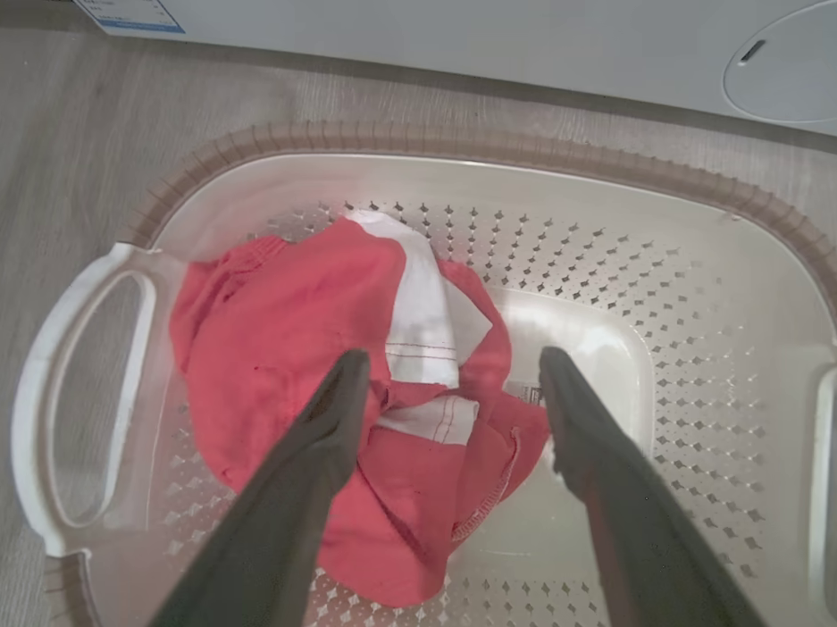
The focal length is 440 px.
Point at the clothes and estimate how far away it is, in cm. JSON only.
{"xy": [284, 356], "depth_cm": 19.6}
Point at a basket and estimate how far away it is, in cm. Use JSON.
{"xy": [703, 296], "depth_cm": 21.1}
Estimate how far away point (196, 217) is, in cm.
19.3
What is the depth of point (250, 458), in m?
0.19
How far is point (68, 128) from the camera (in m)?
0.37
